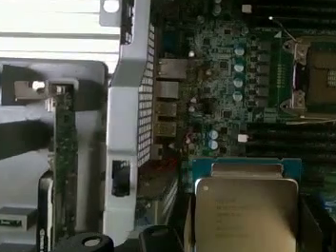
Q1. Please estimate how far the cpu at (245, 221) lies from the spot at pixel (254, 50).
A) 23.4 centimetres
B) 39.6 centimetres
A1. A

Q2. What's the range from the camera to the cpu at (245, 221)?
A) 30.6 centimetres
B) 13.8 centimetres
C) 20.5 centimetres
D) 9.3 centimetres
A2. B

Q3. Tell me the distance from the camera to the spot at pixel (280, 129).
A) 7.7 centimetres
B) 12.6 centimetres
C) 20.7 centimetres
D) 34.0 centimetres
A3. D

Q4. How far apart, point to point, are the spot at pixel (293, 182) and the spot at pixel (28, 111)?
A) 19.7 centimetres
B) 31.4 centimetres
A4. B

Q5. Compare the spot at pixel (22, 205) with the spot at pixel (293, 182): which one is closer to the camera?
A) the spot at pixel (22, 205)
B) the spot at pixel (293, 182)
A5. B

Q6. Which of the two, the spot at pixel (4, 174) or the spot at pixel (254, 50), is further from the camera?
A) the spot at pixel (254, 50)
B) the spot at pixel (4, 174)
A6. B

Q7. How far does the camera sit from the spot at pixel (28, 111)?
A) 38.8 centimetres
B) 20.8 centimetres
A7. A

